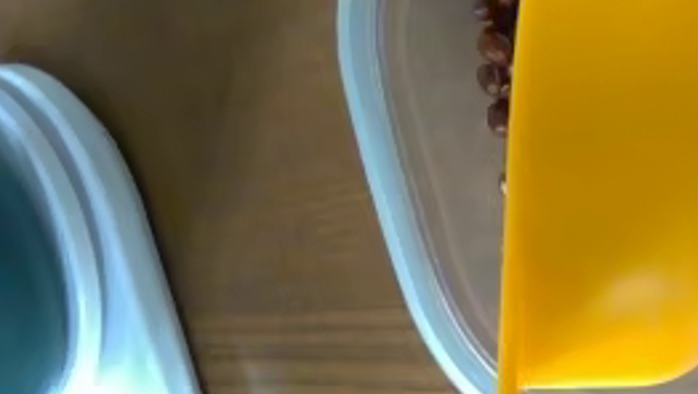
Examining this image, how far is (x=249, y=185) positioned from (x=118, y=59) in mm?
85

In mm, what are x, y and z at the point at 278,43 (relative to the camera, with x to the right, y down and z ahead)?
(-22, -51, 295)

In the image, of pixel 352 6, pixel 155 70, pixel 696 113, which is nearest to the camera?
pixel 696 113

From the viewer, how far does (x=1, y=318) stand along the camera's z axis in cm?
32.7

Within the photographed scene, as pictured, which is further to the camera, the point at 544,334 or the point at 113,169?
the point at 113,169

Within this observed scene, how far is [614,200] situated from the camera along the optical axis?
9.8 cm

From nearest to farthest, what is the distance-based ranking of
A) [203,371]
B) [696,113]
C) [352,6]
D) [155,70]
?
[696,113] → [352,6] → [155,70] → [203,371]

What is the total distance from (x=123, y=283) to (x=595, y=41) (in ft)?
0.93

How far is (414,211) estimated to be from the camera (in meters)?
0.17

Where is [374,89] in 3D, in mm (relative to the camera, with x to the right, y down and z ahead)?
(5, -20, 166)

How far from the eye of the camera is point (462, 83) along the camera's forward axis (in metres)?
0.17

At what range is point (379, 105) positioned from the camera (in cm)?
16.6

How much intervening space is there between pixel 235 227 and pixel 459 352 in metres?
0.18

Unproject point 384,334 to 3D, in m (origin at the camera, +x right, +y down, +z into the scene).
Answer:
(0.013, 0.045, 0.289)

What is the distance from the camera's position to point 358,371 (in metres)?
0.30

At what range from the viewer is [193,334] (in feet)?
1.21

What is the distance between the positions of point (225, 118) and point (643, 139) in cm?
24.0

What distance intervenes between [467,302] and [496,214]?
0.065 ft

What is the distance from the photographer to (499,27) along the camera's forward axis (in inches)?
6.80

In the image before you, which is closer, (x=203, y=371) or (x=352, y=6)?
(x=352, y=6)

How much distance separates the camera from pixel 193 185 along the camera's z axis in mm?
347

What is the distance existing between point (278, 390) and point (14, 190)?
12.2 cm

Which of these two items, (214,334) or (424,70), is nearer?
(424,70)
